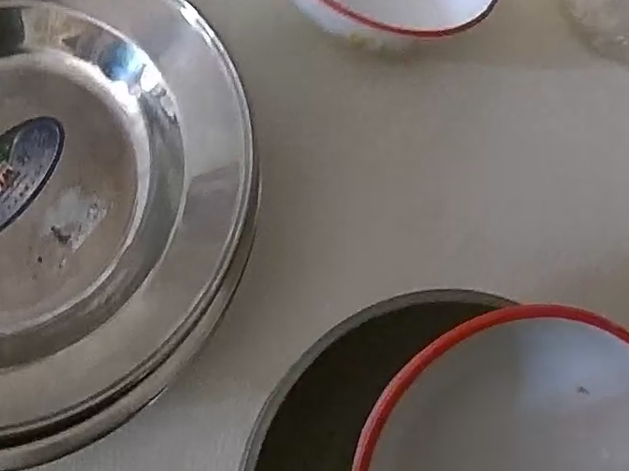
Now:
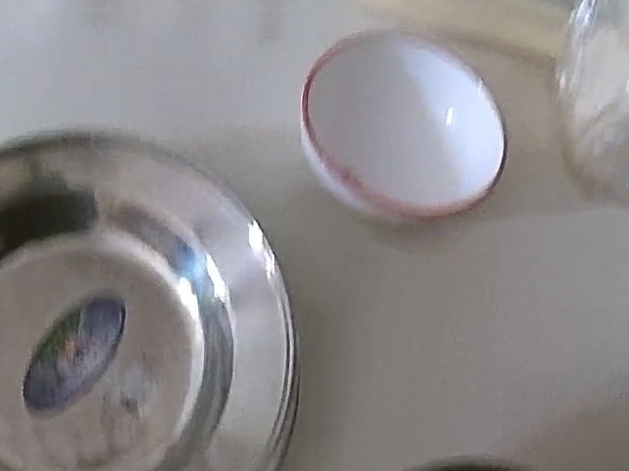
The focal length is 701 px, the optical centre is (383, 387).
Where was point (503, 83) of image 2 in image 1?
out of view
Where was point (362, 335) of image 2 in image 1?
[336, 172]
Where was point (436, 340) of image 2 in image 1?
[421, 183]
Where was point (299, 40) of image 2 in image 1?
out of view
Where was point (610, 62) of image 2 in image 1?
out of view
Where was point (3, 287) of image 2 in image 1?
out of view
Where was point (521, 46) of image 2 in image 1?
out of view
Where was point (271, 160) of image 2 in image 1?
out of view
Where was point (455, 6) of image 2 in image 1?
out of view
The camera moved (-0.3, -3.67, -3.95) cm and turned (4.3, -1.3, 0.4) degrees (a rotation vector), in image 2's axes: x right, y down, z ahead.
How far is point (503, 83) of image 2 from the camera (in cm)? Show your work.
In image 1: out of view, so can't triangulate
Depth ~ 33.5 cm
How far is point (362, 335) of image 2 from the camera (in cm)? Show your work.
In image 1: (336, 172)
Lens distortion: too large to triangulate
Depth ~ 28.4 cm
